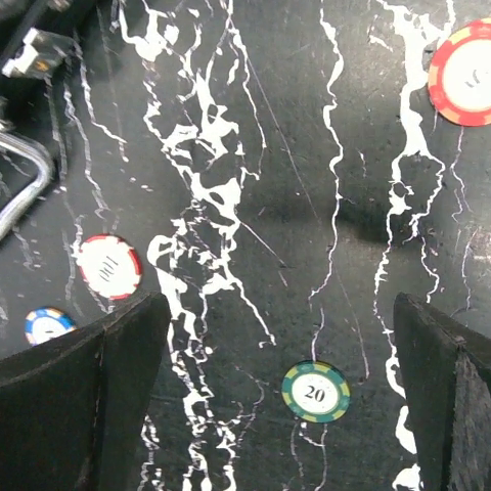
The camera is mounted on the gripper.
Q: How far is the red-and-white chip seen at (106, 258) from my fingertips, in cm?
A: 15.5cm
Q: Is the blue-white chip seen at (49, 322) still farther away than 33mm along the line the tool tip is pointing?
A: yes
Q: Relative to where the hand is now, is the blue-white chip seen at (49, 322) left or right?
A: left
